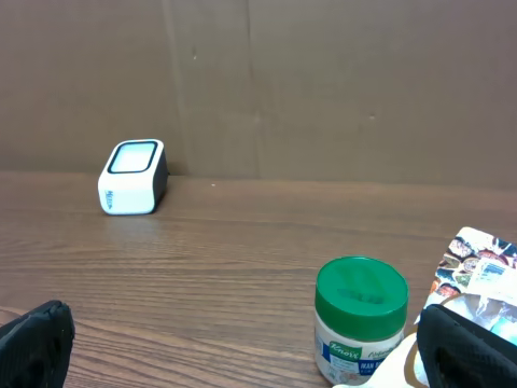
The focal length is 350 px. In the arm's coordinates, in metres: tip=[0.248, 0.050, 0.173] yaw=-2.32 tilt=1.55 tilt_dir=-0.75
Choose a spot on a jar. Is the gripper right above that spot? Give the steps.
Jar: pixel (361, 287)
Spot straight below the gripper: below the image
Offset right in the image ≈ 0.070 m
Offset up in the image ≈ 0.126 m
Image right, in the arm's axes = (cos(yaw), sin(yaw)) = (cos(-2.32), sin(-2.32)) = (-0.681, -0.732)
Image up, in the arm's axes = (-sin(yaw), cos(yaw)) = (0.732, -0.681)
Move = offset right · image right + offset up · image up = 0.070 · (-0.681, -0.732) + 0.126 · (0.732, -0.681) = (0.045, -0.137) m
Goal = tip + move = (0.248, 0.050) + (0.045, -0.137) = (0.293, -0.087) m
Distance to move = √(0.045² + (-0.137)²) = 0.144 m
Lined up (within 0.02 m)? 0.144 ≥ 0.02, so no
